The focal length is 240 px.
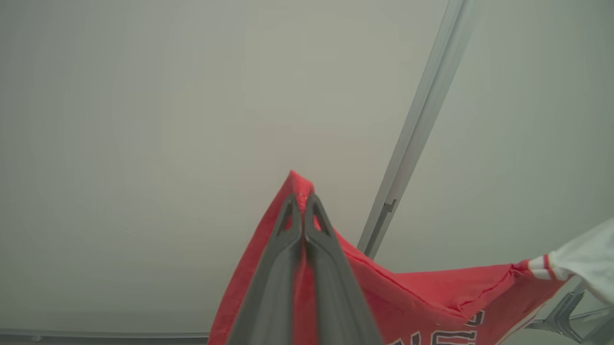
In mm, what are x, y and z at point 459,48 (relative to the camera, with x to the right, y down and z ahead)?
(228, -203, 344)

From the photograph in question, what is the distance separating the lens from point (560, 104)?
16.95 inches

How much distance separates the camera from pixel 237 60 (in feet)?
1.038

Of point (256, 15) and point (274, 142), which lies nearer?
point (256, 15)

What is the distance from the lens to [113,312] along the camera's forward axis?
47.4 centimetres

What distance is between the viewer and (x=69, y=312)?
1.486 ft

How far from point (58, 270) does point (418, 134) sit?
69.0 cm

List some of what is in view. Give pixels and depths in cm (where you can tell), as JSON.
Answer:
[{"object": "metal post", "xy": [418, 124], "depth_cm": 38.1}, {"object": "garment", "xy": [407, 296]}]

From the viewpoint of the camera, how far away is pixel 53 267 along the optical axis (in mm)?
406

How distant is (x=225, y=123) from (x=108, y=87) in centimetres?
15.8

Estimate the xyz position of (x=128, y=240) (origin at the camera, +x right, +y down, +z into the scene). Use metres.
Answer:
(-0.318, 0.102, 0.411)

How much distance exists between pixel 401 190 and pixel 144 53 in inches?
17.69

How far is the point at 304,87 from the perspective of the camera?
0.341m

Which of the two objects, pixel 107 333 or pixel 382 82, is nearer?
pixel 382 82

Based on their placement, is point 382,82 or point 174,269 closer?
point 382,82

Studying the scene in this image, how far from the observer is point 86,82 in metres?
0.299

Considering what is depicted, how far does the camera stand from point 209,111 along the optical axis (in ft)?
1.123

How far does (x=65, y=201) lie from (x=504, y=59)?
2.425 ft
